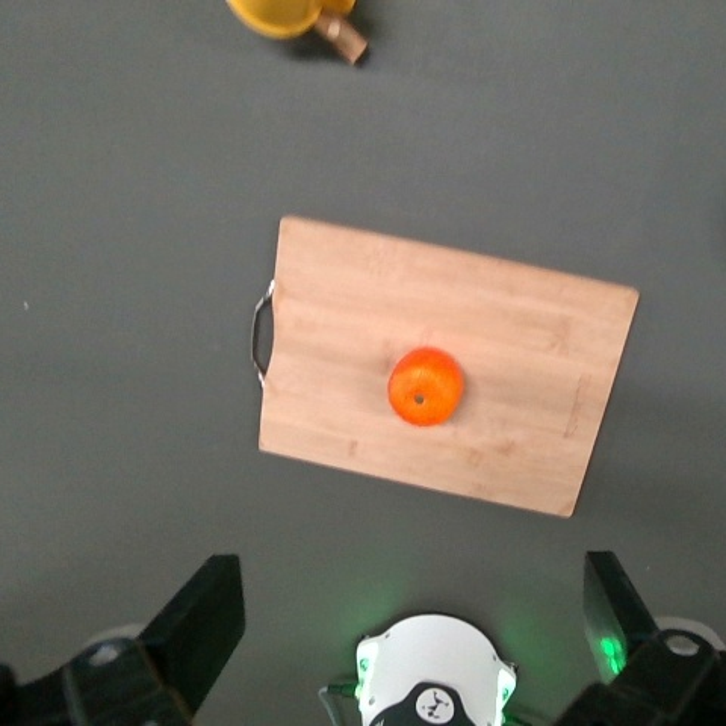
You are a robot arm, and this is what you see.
narrower than 0.2 m, the wooden cutting board at pixel (536, 336)? (yes/no)
Answer:
No.
Does the orange at pixel (425, 386) surpass 0.1 m in width? (yes/no)
Answer:
No.
How far is the wooden cutting board at pixel (536, 336) from me, looking through this camera (m)? Leave out the unit.
Answer:
0.546
